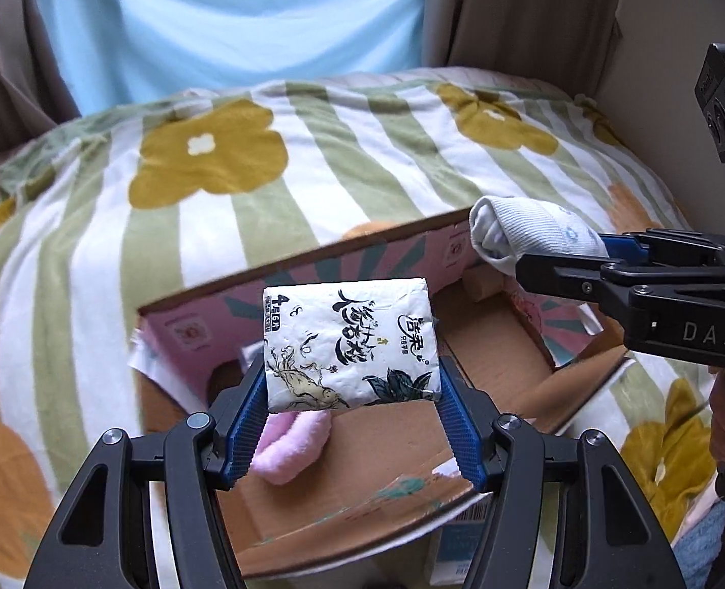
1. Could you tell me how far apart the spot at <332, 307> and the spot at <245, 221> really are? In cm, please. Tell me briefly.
Looks like 25.0 cm.
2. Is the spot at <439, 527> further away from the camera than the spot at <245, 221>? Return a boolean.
false
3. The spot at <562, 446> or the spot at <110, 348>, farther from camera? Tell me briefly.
The spot at <110, 348> is farther.
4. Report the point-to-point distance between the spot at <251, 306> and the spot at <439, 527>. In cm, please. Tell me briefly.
Close to 22.1 cm.
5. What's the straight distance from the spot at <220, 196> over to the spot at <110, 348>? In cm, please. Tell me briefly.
About 22.1 cm apart.
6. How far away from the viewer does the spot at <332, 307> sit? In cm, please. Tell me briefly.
Looks like 11.1 cm.
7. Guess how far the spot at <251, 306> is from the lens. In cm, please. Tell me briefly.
Maybe 21.1 cm.
